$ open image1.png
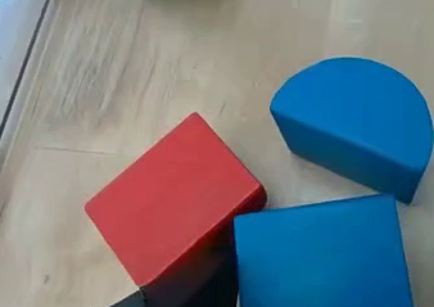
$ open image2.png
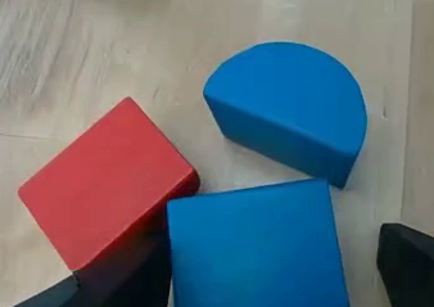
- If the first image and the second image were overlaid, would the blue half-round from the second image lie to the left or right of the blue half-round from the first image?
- left
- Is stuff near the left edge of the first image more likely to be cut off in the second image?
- yes
